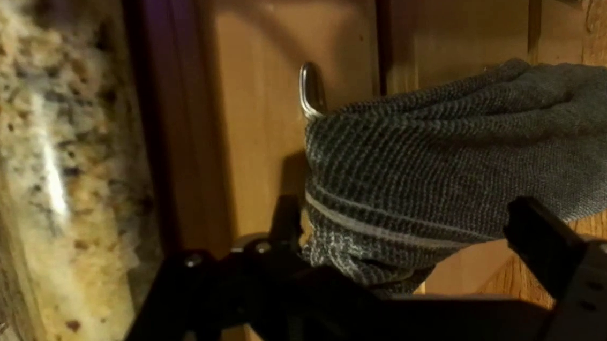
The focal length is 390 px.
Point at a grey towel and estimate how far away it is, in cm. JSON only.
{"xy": [427, 155], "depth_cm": 19.2}
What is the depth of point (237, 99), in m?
0.162
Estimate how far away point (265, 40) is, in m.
0.170
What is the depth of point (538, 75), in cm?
30.9
